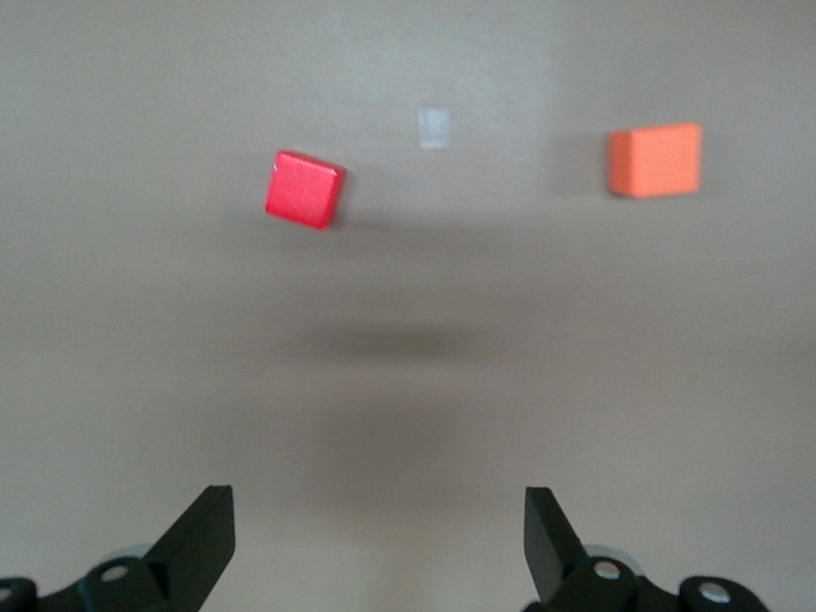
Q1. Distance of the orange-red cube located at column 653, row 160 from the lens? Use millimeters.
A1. approximately 381 mm

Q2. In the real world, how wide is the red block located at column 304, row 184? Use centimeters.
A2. approximately 5.3 cm

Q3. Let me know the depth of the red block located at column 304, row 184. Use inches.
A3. approximately 15.3 in

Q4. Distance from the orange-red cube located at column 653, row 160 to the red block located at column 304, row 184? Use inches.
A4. approximately 10.7 in

